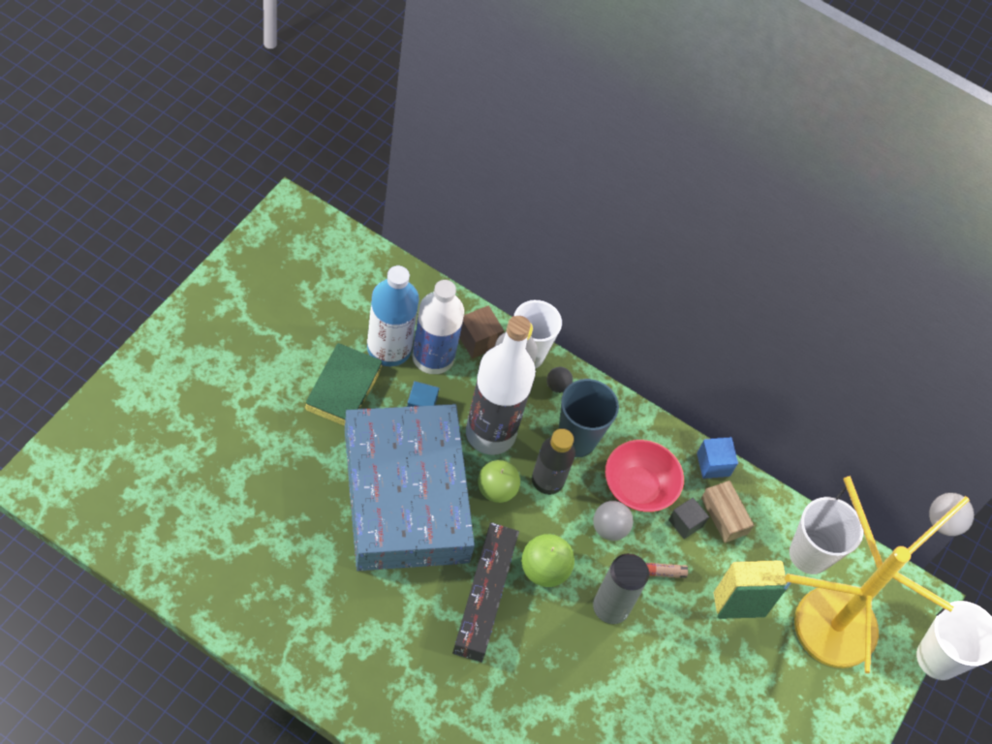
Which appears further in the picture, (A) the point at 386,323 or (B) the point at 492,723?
(A) the point at 386,323

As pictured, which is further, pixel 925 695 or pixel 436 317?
pixel 925 695

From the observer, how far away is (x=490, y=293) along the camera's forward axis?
2.96 metres

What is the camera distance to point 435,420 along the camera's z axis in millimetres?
2128

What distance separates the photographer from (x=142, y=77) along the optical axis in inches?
128.14

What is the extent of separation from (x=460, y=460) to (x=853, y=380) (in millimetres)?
788

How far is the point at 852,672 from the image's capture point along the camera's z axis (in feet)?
6.83

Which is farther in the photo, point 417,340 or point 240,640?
point 417,340

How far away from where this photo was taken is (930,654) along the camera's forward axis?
6.441 feet

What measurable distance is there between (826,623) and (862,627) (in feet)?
0.17

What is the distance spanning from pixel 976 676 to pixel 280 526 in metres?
1.44

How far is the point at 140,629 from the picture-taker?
8.631 feet

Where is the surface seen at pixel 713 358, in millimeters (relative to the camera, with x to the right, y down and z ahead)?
(397, -24, 2701)

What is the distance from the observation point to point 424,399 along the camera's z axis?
7.123 feet

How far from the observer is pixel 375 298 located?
212.2 cm

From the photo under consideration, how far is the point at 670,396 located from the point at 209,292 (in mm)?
999

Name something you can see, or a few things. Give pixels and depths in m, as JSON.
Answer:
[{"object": "bottle", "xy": [392, 318], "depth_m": 2.119}]

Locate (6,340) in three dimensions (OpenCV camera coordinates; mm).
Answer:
(-954, -61, 2886)
